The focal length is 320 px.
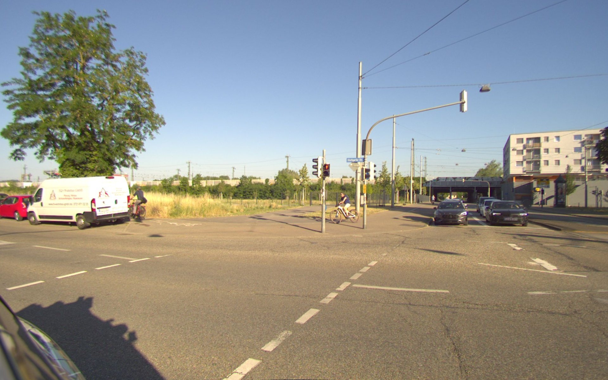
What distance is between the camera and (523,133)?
258 feet

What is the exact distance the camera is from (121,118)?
2865 cm

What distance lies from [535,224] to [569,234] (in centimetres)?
551

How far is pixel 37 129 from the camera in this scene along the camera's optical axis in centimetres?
2290

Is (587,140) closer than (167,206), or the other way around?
(167,206)

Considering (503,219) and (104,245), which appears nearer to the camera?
(104,245)

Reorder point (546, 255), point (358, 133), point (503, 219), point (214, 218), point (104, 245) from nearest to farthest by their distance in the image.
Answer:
point (546, 255), point (104, 245), point (503, 219), point (214, 218), point (358, 133)

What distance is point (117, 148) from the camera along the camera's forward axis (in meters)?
26.0

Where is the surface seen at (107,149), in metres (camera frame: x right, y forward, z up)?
(-15.51, 25.57, 3.11)

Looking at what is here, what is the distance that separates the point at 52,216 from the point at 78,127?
1019 cm

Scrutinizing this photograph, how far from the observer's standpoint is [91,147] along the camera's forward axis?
2548 cm

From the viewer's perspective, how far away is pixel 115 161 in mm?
26073

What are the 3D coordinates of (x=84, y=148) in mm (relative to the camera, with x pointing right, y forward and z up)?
(-17251, 25312, 3173)

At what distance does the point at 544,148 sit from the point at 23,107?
9610 centimetres

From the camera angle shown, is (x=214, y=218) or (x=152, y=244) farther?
(x=214, y=218)

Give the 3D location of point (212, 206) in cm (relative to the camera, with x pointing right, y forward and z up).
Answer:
(-665, 2432, -129)

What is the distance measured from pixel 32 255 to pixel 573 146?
3845 inches

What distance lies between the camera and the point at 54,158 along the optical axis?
27.1m

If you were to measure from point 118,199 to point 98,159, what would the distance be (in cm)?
1269

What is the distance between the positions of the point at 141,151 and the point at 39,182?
1167cm

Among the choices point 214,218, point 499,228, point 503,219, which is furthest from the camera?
point 214,218

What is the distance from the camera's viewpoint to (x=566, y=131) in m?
74.5

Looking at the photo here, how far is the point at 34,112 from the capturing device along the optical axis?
23.6 meters
